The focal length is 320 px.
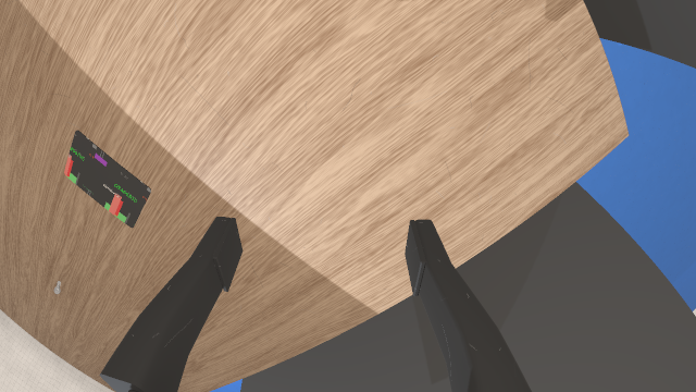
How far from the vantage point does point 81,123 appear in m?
0.188

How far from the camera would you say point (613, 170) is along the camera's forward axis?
99.7cm

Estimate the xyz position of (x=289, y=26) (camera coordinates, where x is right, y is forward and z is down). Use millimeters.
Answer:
(-34, 169, -99)

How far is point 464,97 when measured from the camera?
0.639 ft

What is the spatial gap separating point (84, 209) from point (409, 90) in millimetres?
298

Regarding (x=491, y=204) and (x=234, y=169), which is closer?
(x=234, y=169)

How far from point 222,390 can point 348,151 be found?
2.268 m

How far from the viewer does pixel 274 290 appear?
0.929 feet

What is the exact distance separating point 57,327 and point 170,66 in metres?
0.508

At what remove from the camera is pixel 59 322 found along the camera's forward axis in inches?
13.36

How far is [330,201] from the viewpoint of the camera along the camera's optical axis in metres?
0.234

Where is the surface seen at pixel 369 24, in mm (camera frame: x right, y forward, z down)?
(12, 170, -100)

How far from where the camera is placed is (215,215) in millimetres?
237

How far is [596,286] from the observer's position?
346mm

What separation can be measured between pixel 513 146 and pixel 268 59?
0.180 metres

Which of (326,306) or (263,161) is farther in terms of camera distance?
(326,306)

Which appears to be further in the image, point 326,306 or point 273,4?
point 326,306
